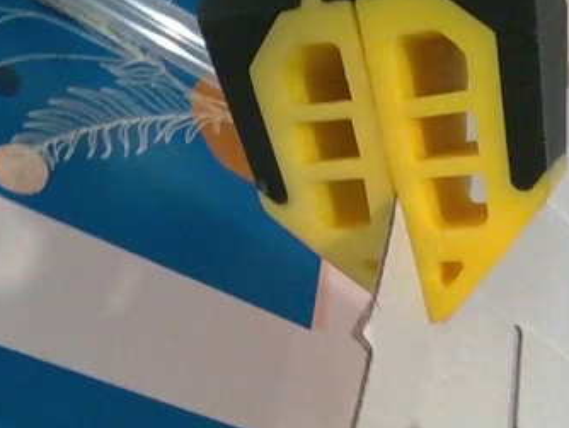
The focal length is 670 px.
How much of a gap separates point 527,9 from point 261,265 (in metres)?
0.608

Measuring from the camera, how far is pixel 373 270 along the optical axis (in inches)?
5.06

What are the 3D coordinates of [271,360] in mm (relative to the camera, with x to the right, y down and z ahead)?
(-12, 142, 639)

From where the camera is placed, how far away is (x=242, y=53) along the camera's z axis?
11.6cm

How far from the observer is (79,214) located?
24.32 inches

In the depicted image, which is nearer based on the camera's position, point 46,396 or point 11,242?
point 46,396

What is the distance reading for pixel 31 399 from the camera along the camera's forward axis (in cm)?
51.4

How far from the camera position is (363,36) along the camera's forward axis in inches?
4.15

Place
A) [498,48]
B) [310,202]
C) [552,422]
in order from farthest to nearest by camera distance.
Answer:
[552,422], [310,202], [498,48]

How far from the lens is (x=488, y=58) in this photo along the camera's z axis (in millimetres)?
99

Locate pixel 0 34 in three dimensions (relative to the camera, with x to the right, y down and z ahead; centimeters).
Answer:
(-26.7, -16.7, 67.6)

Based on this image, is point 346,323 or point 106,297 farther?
point 346,323

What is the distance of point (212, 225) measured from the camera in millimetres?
687

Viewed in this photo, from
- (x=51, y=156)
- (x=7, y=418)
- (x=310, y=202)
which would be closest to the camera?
(x=310, y=202)

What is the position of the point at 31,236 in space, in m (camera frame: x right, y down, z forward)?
(-0.212, 0.020, 0.584)

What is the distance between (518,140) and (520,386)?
66 millimetres

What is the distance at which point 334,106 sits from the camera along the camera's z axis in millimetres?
116

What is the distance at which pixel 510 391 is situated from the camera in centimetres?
14.0

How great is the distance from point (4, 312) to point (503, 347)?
1.575 ft

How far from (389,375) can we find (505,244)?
0.030 metres

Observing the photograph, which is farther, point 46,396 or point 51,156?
point 51,156

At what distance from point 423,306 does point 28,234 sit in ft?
1.703

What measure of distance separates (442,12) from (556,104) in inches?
0.93
